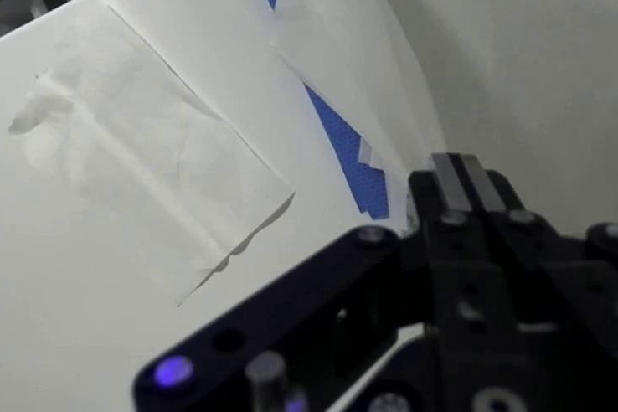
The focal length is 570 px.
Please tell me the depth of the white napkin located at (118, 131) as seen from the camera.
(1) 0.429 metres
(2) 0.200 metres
1
